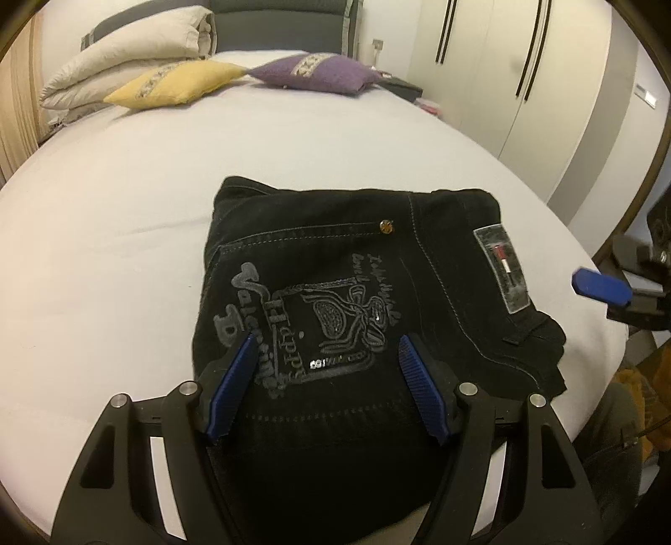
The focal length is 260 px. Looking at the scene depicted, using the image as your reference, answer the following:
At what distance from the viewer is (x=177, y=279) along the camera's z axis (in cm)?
18.7

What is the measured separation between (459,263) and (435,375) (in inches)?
4.88

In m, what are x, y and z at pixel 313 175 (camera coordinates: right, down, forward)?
(-0.021, -0.126, 0.311)

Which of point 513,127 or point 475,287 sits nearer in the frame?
point 475,287

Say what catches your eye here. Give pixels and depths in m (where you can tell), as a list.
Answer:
- white bed [105,252]
- black pants [336,294]: 0.152 m
- yellow cushion [176,82]: 0.529 m
- folded beige duvet [134,50]
- purple cushion [315,71]: 0.693 m

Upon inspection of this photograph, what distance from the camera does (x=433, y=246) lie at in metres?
0.19

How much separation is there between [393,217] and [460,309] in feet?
0.28

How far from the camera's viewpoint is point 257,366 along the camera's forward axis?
4.79 inches

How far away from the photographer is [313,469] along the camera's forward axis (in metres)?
0.09

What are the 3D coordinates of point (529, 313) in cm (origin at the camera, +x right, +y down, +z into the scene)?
(16.1, 3.2, 16.1)

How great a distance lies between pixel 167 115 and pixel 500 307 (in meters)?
0.81

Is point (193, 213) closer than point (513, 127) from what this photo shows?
Yes

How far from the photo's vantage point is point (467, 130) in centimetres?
145.0

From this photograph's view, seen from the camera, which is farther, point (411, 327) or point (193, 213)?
point (193, 213)

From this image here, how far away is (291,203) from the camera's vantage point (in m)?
0.18

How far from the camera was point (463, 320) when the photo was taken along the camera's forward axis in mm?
156

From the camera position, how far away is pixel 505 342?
0.474ft

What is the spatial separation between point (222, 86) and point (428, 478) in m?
1.20
